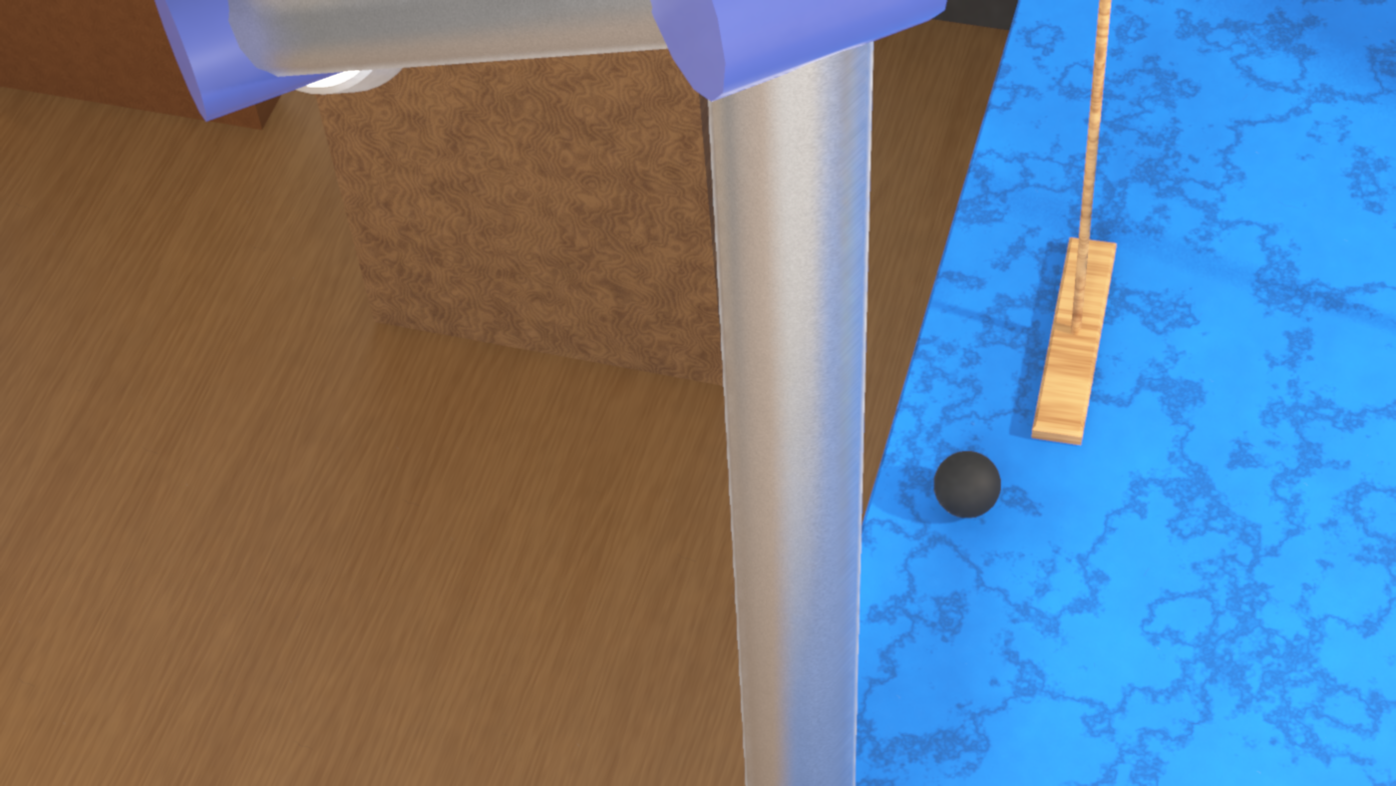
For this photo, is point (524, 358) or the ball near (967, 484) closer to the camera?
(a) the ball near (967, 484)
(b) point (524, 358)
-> a
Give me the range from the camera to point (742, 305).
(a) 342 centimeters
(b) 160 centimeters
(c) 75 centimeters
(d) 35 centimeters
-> c
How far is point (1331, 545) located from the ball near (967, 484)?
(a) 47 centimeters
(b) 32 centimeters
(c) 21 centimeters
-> c
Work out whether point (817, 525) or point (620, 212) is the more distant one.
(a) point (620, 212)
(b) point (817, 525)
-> a
